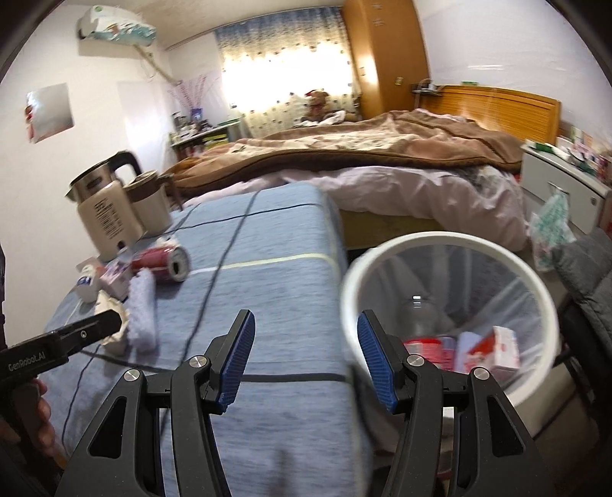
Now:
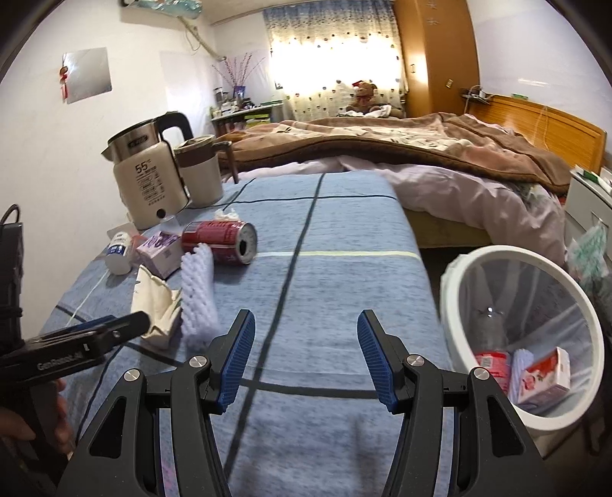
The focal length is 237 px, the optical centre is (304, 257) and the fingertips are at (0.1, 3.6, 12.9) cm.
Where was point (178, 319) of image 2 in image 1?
[126, 330]
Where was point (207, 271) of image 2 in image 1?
[147, 290]
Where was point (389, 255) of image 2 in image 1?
[295, 258]
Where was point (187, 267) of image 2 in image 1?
[133, 288]
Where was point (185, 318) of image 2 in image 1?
[130, 327]
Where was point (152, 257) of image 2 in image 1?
[110, 284]
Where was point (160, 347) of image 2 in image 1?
[118, 353]
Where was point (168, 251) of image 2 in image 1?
[122, 277]
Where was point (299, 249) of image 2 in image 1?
[222, 264]
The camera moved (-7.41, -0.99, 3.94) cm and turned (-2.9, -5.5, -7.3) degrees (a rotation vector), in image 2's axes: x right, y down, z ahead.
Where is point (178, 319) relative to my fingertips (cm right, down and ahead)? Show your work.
Same point in image 1: (126, 330)
Lens distortion: too large to triangulate
Depth ≈ 19.6 cm
Right of the camera ≈ -11.9 cm
Down from the camera ≈ 5.9 cm
Offset = (right, down, depth) - fingertips = (-11.9, 5.9, 19.6) - (0.1, 3.6, 12.9) = (-12.0, 2.3, 6.7) cm
If I closed now, would that point be between the fingertips? no
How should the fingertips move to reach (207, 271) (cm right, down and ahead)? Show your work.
Same point in image 1: (147, 290)
Lens distortion: too large to triangulate
Depth ≈ 21.2 cm
Right of the camera ≈ -9.2 cm
Down from the camera ≈ 1.3 cm
Offset = (right, down, depth) - fingertips = (-9.2, 1.3, 21.2) - (0.1, 3.6, 12.9) = (-9.3, -2.3, 8.3) cm
If I closed now, would that point be between the fingertips? no
